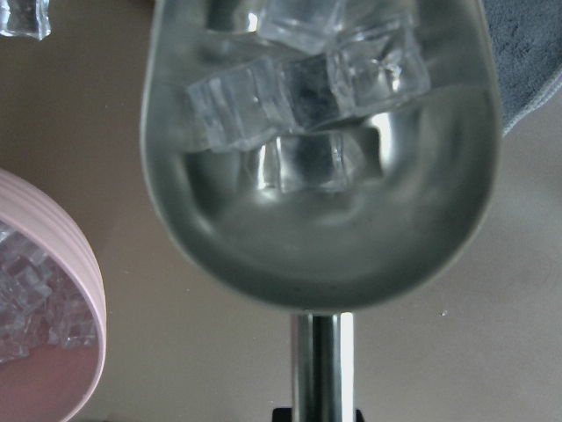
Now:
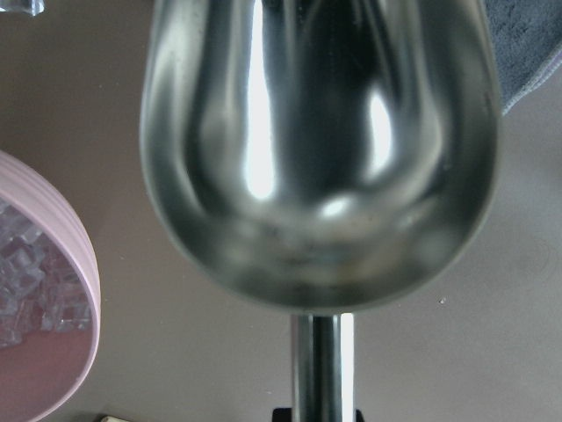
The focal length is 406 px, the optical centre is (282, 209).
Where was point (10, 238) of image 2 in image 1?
[18, 257]
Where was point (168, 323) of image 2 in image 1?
[171, 335]
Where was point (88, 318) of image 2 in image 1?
[94, 335]
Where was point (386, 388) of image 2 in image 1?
[387, 397]
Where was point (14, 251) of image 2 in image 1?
[22, 270]
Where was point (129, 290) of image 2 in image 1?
[134, 303]
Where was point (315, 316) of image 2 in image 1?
on the gripper
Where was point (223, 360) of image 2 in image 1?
[226, 370]
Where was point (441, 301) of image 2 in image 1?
[442, 314]
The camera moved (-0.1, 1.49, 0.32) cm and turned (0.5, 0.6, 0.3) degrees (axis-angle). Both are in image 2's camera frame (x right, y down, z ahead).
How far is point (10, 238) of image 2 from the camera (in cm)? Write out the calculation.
Match in image 1: (18, 257)
Lens distortion: small
Corrected for the turn = (18, 257) rotated by (-0.5, -0.6, -0.3) degrees = (12, 262)
Disparity in y = 262 - 238 = 24 px
Pixels from centre = 262 - 209 = 53 px
Depth = (focal length * move down - pixels from centre * move ahead) / disparity = (406 * 1.49 - 53 * 0.32) / 24 = (604.94 - 16.96) / 24 = 587.98 / 24 = 24.5 cm
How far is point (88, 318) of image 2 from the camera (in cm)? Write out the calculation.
Match in image 1: (94, 335)
Lens distortion: small
Corrected for the turn = (94, 335) rotated by (-0.5, -0.6, -0.3) degrees = (89, 341)
Disparity in y = 341 - 318 = 23 px
Pixels from centre = 341 - 209 = 132 px
Depth = (focal length * move down - pixels from centre * move ahead) / disparity = (406 * 1.49 - 132 * 0.32) / 23 = (604.94 - 42.24) / 23 = 562.7 / 23 = 24.5 cm
